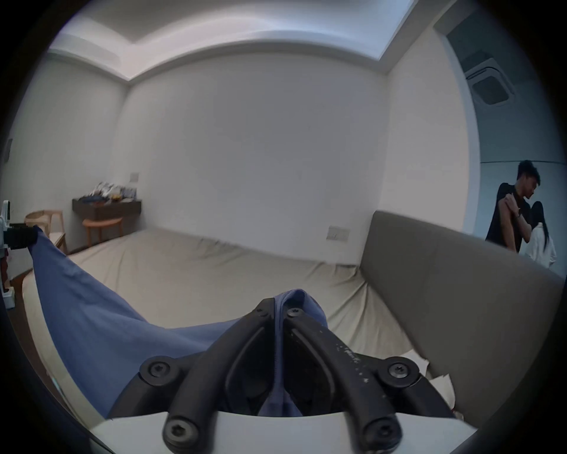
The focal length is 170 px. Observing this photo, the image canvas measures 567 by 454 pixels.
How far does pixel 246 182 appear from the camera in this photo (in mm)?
1214

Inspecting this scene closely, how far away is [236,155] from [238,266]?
2.852ft

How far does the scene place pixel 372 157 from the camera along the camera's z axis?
1.22 meters

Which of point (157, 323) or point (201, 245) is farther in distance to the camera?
point (201, 245)

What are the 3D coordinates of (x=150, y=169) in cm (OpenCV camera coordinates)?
(-120.1, -52.1, 115.0)

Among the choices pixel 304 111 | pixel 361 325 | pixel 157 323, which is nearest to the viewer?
pixel 157 323

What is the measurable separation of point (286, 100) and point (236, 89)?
17.60 inches

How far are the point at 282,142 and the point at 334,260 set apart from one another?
3.356 feet

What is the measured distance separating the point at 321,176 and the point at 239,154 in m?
0.65

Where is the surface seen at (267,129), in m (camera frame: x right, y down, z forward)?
(-0.128, -0.765, 1.161)

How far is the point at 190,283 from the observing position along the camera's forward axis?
2.965 ft

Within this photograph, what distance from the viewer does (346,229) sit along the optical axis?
129.3 centimetres

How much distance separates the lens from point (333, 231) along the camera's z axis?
1.29m

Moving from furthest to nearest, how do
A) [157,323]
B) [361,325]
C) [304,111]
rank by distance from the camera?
[304,111]
[361,325]
[157,323]

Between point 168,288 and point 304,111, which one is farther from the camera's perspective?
point 304,111

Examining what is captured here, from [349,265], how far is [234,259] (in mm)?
959

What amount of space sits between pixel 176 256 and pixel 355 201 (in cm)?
154.9

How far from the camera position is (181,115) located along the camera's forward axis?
1.09m

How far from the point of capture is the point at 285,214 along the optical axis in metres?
1.26

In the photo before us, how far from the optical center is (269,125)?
115.7 centimetres

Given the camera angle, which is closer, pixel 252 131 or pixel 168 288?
pixel 168 288

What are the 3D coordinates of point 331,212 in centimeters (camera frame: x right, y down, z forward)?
(37.4, -11.7, 127.1)

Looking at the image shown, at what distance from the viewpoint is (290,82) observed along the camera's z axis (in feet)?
3.60
